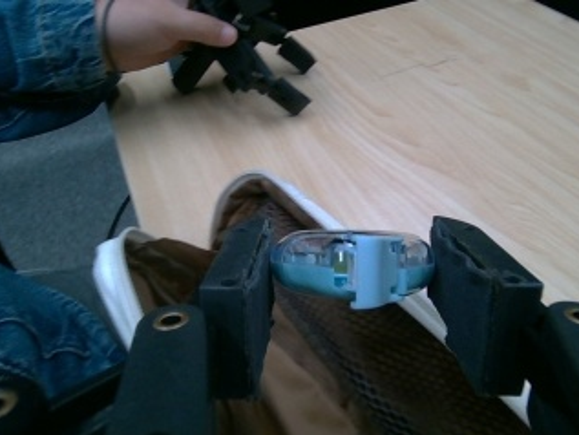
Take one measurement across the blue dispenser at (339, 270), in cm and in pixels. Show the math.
Real span ≈ 3.6 cm
Endpoints: (274, 270), (433, 270)
Span in the image = 433 − 274 = 159 px
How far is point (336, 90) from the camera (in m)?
0.435
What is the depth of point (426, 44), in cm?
49.7
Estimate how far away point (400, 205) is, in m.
0.325
